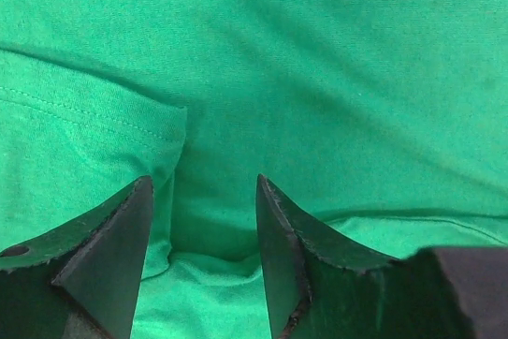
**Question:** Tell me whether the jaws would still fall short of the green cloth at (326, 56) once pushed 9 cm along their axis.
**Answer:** No.

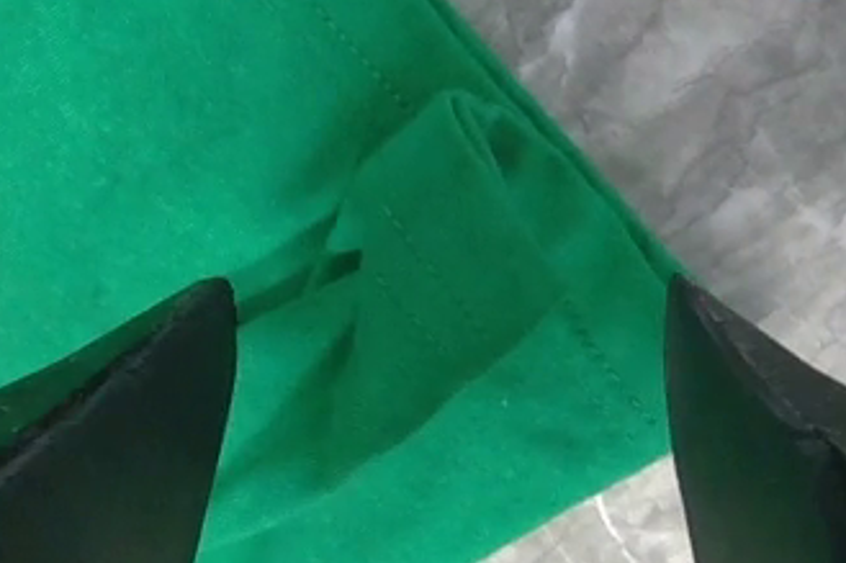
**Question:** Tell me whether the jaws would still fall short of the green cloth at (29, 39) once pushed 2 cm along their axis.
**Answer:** Yes.

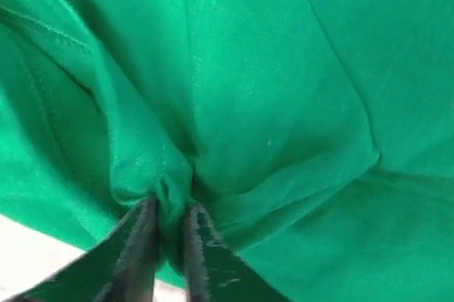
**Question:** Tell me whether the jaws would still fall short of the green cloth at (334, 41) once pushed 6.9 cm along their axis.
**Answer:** No.

